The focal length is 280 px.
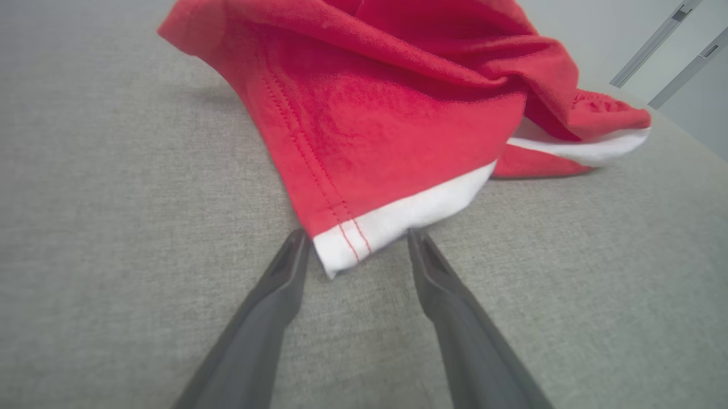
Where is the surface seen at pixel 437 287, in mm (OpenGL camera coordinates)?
(20, -25, -77)

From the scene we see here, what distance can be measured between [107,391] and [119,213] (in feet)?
0.177

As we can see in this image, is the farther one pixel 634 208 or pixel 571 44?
pixel 571 44

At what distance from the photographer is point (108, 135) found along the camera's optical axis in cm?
11.1

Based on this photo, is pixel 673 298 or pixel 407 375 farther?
pixel 673 298

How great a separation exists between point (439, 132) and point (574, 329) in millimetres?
96

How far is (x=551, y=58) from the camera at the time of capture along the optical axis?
13.4 centimetres

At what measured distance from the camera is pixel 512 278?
11.6cm

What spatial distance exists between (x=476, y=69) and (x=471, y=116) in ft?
0.091

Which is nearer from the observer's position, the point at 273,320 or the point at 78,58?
the point at 273,320

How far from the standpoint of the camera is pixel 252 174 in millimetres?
116

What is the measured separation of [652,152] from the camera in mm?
246

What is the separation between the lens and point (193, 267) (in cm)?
8.8

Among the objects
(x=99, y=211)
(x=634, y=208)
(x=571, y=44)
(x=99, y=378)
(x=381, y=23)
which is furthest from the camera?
(x=571, y=44)

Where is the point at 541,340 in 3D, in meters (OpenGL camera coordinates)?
(0.066, -0.054, -0.103)

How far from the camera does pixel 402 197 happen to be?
10.6 cm

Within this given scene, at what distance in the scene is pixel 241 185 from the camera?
0.111 meters

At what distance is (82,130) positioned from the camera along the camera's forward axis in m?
0.110

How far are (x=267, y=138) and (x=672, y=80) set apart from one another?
111.6cm

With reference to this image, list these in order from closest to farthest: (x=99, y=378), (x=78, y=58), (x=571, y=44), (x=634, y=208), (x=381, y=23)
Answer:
(x=99, y=378)
(x=381, y=23)
(x=78, y=58)
(x=634, y=208)
(x=571, y=44)

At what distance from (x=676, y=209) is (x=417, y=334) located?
0.754 ft

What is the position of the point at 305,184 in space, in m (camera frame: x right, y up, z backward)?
(-0.021, 0.004, -0.107)

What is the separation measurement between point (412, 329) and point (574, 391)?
2.48 inches
